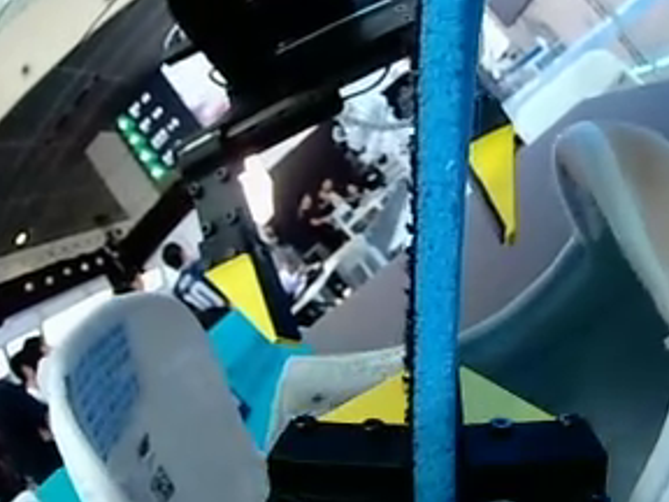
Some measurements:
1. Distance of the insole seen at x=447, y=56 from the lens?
around 5.6 centimeters
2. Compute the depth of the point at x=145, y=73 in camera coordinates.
around 658.4 centimeters
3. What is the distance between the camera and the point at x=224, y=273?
around 18.3 centimeters
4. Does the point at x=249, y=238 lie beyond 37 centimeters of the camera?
nope
